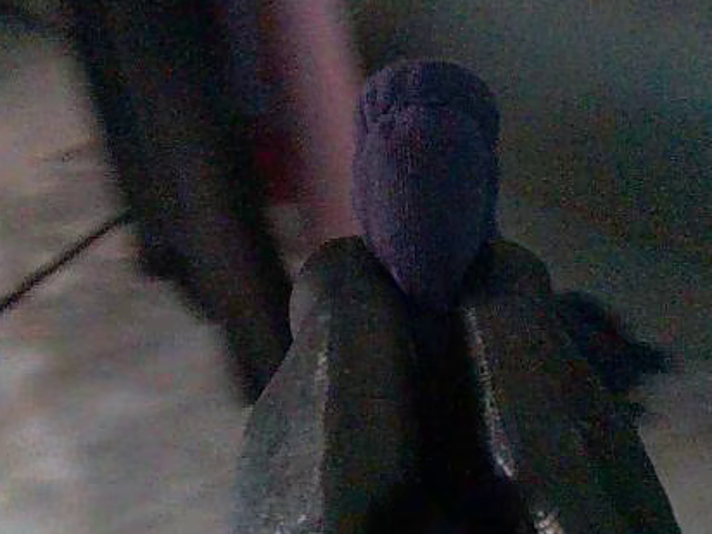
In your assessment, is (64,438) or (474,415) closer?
(474,415)

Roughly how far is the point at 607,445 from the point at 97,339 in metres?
0.948

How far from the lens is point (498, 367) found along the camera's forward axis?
0.067 m

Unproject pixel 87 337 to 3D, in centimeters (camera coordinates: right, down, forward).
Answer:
(-35.7, 9.5, 93.6)

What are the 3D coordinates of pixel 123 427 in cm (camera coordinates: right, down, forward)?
(-28.0, 19.4, 85.2)

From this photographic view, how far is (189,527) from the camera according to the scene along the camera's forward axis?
0.777 meters

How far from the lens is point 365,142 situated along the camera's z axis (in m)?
0.079

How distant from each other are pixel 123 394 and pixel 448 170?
0.874 m

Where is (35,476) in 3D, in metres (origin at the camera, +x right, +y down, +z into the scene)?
(-0.373, 0.243, 0.825)

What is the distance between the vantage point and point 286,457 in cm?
6.1

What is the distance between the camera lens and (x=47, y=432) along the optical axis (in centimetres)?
85.6

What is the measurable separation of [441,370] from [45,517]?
0.842 metres

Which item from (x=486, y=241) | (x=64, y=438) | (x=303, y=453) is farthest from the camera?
(x=64, y=438)

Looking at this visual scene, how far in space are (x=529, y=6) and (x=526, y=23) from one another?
0.069 ft

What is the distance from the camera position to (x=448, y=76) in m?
0.077

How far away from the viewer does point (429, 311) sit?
3.17 inches

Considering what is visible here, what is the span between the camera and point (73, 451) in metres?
0.839

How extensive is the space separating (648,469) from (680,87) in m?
0.596

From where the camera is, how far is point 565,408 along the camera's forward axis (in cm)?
6.3

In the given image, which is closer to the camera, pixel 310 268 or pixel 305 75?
pixel 310 268

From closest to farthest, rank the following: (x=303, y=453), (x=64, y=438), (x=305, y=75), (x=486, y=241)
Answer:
(x=303, y=453) → (x=486, y=241) → (x=305, y=75) → (x=64, y=438)

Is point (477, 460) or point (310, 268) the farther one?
point (310, 268)

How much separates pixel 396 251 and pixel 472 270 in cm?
1.0
